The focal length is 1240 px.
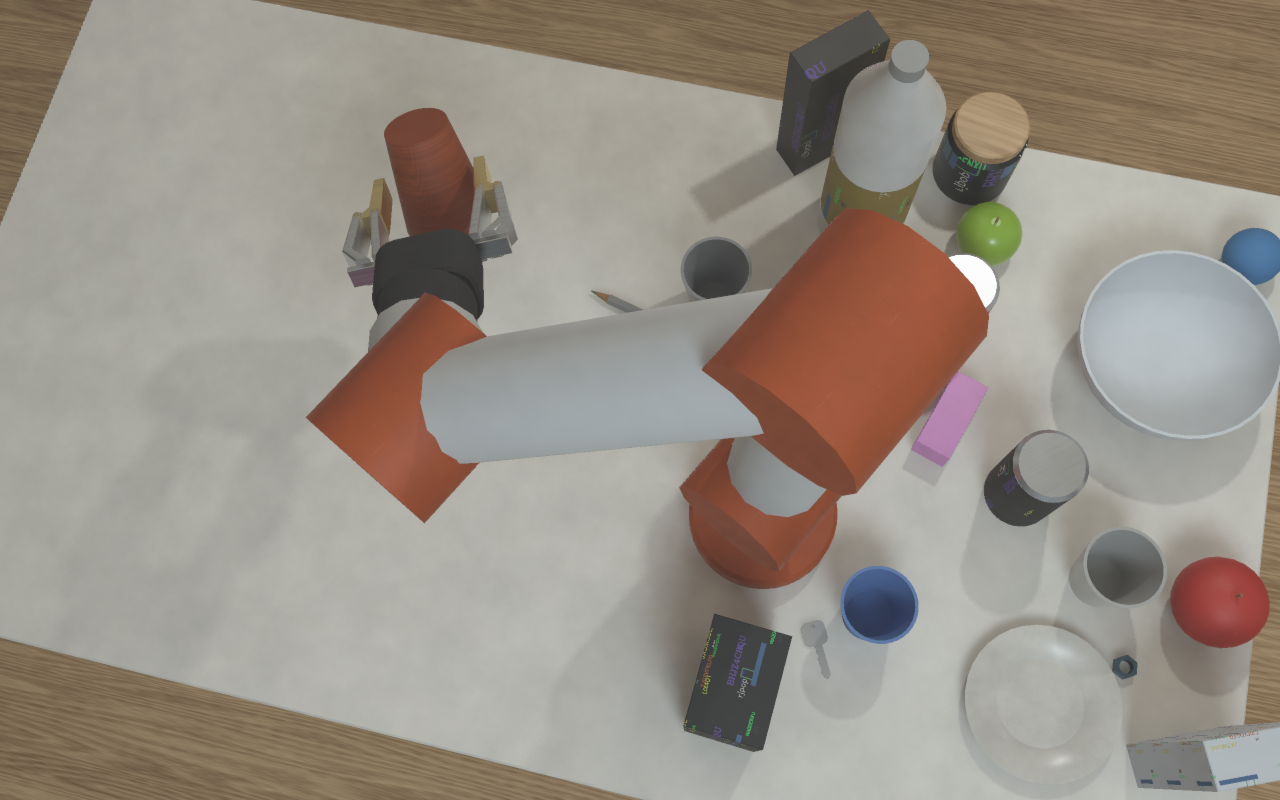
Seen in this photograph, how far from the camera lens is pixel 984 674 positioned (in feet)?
3.77

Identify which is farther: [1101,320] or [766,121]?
[766,121]

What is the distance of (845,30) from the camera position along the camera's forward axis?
114.3 cm

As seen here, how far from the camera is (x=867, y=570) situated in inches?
43.86

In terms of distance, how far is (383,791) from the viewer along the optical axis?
196.8cm

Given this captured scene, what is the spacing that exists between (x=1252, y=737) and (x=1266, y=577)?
117.5cm

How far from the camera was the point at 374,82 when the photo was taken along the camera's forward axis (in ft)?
4.47

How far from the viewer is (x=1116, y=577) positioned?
3.857 feet

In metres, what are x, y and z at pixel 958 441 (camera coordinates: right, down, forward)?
(0.305, 0.040, 1.187)

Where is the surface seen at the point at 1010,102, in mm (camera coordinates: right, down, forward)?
(361, -290, 1209)

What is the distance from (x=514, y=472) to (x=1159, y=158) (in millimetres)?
1534

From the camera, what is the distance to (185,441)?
1.25 meters

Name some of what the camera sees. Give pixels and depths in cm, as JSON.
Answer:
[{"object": "box", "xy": [737, 683], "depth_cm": 100.9}, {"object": "cup", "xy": [1119, 570], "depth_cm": 117.6}]

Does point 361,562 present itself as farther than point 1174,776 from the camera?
Yes

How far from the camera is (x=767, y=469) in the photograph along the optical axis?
0.84 metres

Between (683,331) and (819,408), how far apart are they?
0.358ft

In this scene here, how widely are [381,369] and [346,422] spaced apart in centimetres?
4.2

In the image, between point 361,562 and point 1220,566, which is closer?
point 1220,566
